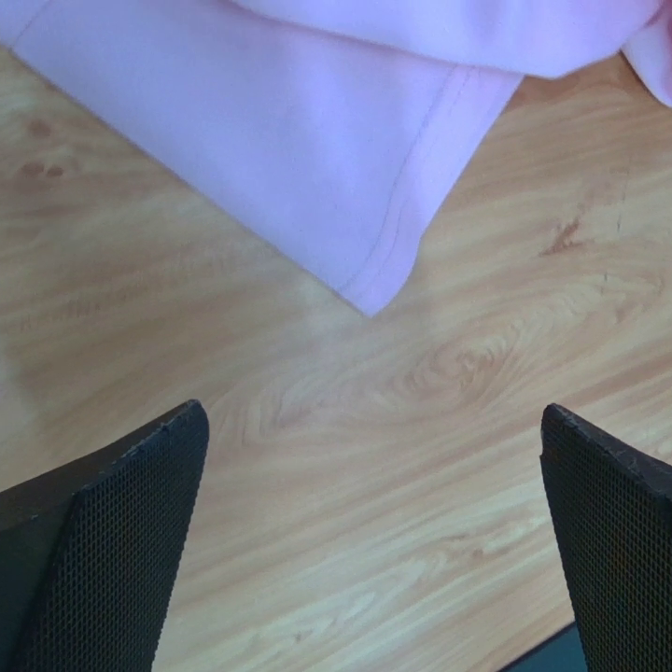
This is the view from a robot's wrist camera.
gripper lateral delta to the pink cloth at (x=315, y=105) (cm): 1.9 left
